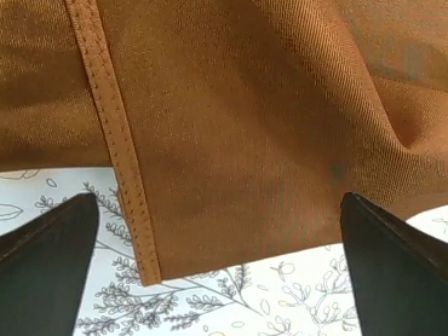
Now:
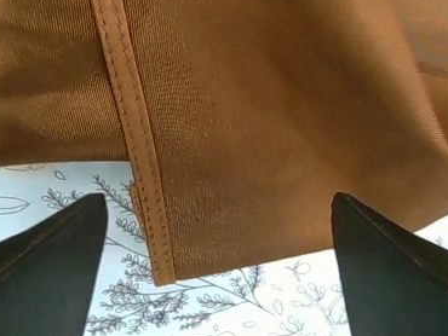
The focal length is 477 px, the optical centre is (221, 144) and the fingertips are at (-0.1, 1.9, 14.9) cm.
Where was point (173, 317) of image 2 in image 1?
[164, 318]
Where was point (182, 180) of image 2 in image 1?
[163, 184]
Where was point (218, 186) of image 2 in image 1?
[198, 189]
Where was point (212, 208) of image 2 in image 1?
[193, 210]
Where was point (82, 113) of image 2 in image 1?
[67, 122]
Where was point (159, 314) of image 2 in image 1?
[150, 316]
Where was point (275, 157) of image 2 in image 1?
[250, 161]
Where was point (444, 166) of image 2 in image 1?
[402, 165]
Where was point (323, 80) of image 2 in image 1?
[290, 86]
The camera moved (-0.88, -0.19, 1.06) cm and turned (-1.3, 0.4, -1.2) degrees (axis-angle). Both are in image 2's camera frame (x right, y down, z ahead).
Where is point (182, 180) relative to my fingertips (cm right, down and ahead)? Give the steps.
In image 1: (163, 184)
Lens distortion: small
With the camera's turn undone = (163, 184) rotated by (1.3, -0.4, 1.2) degrees = (159, 172)
Disparity in x = 159 - 182 = -23 px
Pixels from centre = 159 - 221 = -62 px
Depth = (focal length * move right - pixels from centre * move ahead) / disparity = (477 * (-0.88) - (-62) * 1.06) / (-23) = (-419.76 - (-65.72)) / (-23) = -354.04 / (-23) = 15.4 cm
Right of the camera = (x - centre x) * depth / focal length = (182 - 221) * 15.4 / 477 = -1.3 cm
Down from the camera = (y - centre y) * depth / focal length = (180 - 144) * 15.4 / 477 = 1.2 cm
Offset = (right, down, depth) - fingertips = (-1.3, 1.2, 15.4) - (-0.1, 1.9, 14.9) = (-1.2, -0.7, 0.5) cm
Is that point where the fingertips would close? maybe
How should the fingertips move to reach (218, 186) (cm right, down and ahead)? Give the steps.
In image 1: (198, 189)
Lens distortion: small
With the camera's turn undone = (198, 189) rotated by (1.3, -0.4, 1.2) degrees = (194, 178)
Disparity in x = 194 - 218 = -24 px
Pixels from centre = 194 - 221 = -27 px
Depth = (focal length * move right - pixels from centre * move ahead) / disparity = (477 * (-0.88) - (-27) * 1.06) / (-24) = (-419.76 - (-28.62)) / (-24) = -391.14 / (-24) = 16.3 cm
Right of the camera = (x - centre x) * depth / focal length = (218 - 221) * 16.3 / 477 = -0.1 cm
Down from the camera = (y - centre y) * depth / focal length = (186 - 144) * 16.3 / 477 = 1.4 cm
Offset = (right, down, depth) - fingertips = (-0.1, 1.4, 16.3) - (-0.1, 1.9, 14.9) = (0.0, -0.5, 1.4) cm
Is that point where the fingertips would close? maybe
